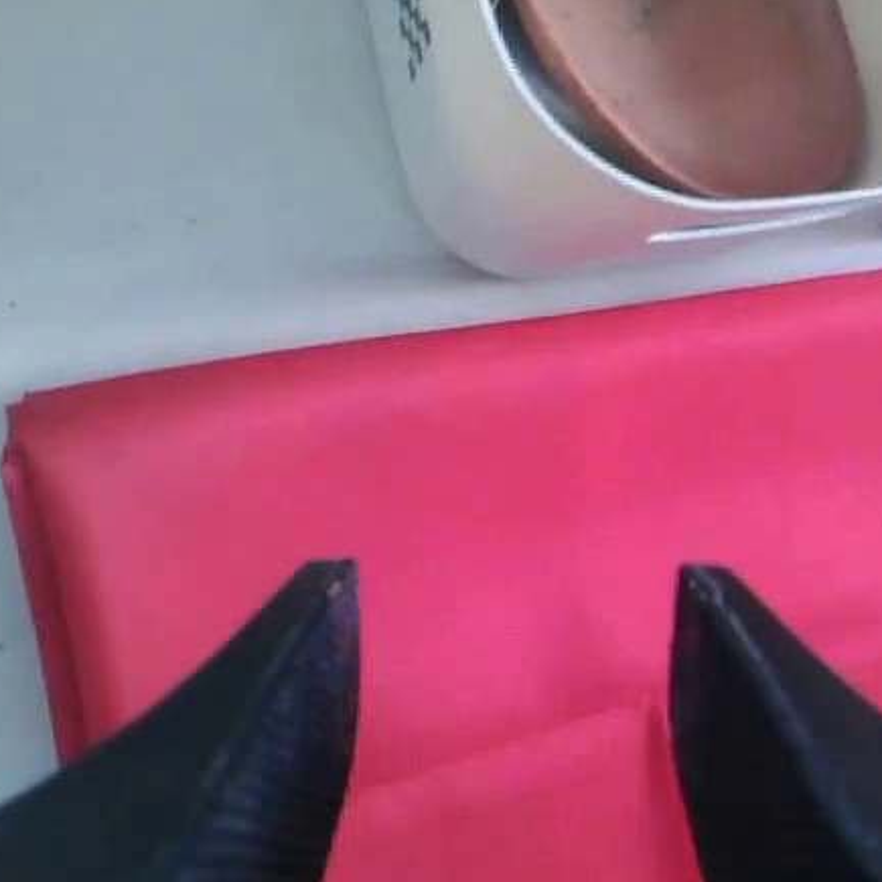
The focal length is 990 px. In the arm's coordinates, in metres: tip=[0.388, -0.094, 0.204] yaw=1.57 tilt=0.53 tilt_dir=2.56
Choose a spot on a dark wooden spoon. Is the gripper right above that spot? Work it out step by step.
Dark wooden spoon: at (698, 43)
Spot straight below the gripper: (320, 519)
Error right in the picture ≈ 0.108 m
Error up in the picture ≈ 0.150 m
Picture right, in the arm's axes = (cos(yaw), sin(yaw)) = (cos(1.57), sin(1.57)) = (0.001, 1.000)
Picture up, in the arm's axes = (-sin(yaw), cos(yaw)) = (-1.000, 0.001)
Move = error right × picture right + error up × picture up = 0.108 × (0.001, 1.000) + 0.150 × (-1.000, 0.001) = (-0.150, 0.108) m
Target = tip + move = (0.388, -0.094) + (-0.150, 0.108) = (0.238, 0.014) m
Distance to move = √((-0.150)² + 0.108²) = 0.185 m
Lined up (within 0.02 m)? 0.185 ≥ 0.02, so no
